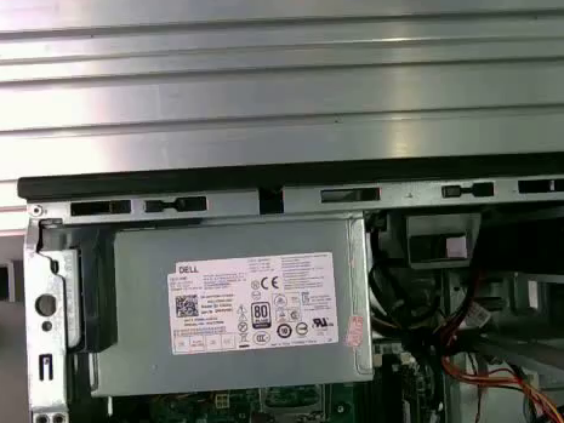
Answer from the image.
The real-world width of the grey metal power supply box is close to 0.076m.
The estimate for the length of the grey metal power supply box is 0.118m.
